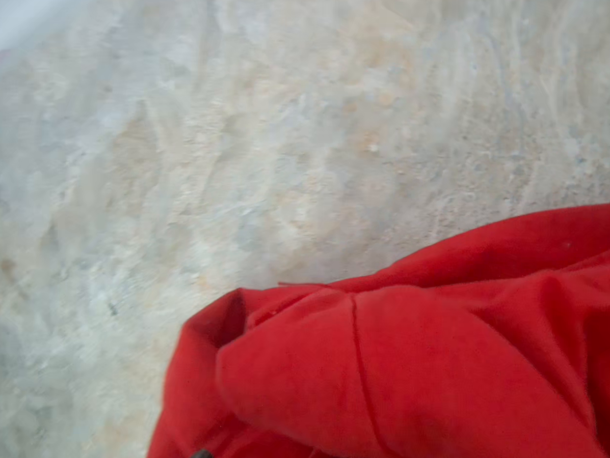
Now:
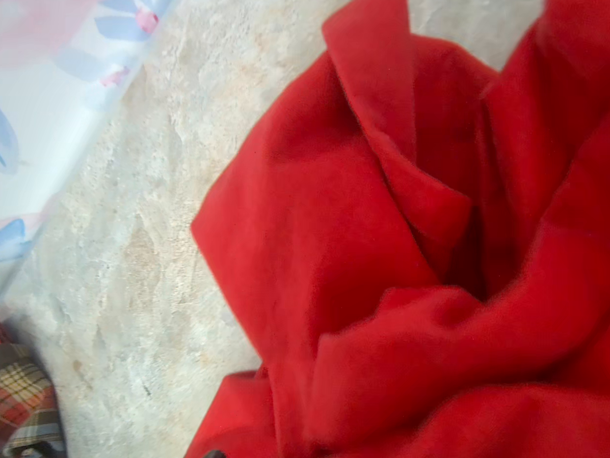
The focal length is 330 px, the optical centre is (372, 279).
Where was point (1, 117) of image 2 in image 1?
out of view
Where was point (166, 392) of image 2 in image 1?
[140, 314]
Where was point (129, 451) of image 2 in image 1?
[71, 378]
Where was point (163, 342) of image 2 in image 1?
[148, 256]
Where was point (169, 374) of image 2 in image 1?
[149, 294]
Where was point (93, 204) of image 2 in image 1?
[77, 73]
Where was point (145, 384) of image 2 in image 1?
[111, 301]
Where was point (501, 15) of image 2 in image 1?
[600, 12]
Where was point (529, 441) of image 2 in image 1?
moved
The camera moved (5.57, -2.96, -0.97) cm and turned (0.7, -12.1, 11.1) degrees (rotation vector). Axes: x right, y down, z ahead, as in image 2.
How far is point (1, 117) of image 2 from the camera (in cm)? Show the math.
Same point in image 1: out of view, so can't triangulate
Depth by eye ~ 22.4 cm
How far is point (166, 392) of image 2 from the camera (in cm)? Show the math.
Same point in image 1: (140, 314)
Lens distortion: small, but non-square pixels can throw off triangulation
Depth by eye ~ 22.9 cm
